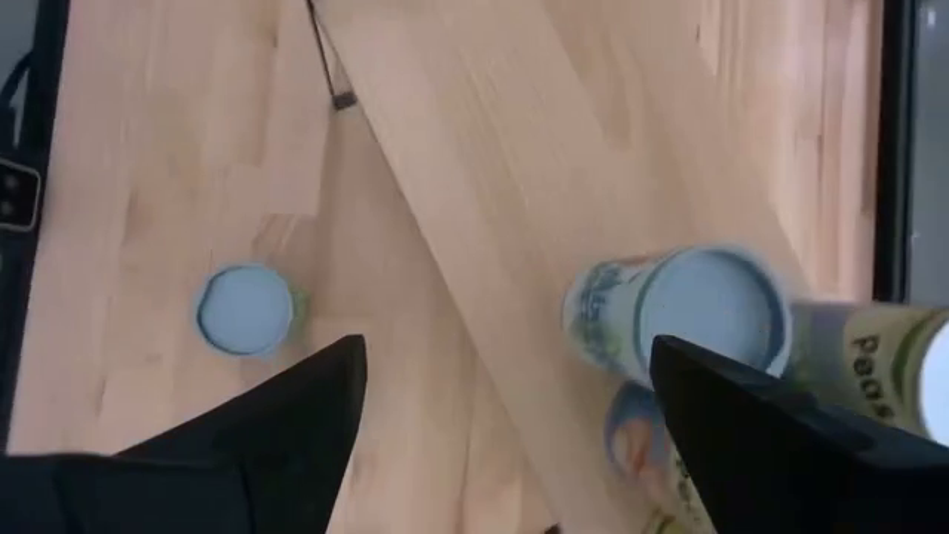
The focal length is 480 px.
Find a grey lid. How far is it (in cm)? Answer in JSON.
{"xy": [245, 298], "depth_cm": 32.3}
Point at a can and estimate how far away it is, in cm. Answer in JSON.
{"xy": [700, 294], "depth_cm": 19.0}
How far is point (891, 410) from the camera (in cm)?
19.1
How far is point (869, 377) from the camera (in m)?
0.198
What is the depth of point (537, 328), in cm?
25.8
